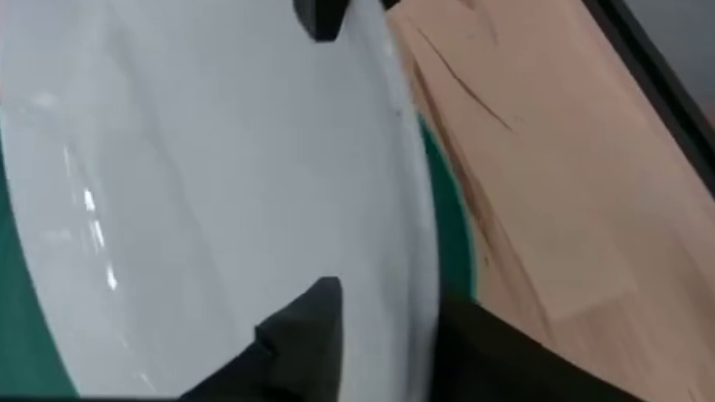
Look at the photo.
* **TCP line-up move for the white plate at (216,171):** left: 0.042 m / up: 0.013 m
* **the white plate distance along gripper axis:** 0.059 m
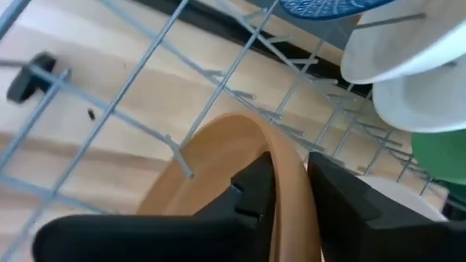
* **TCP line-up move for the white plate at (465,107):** right: 0.130 m / up: 0.001 m
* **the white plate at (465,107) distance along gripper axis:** 0.073 m
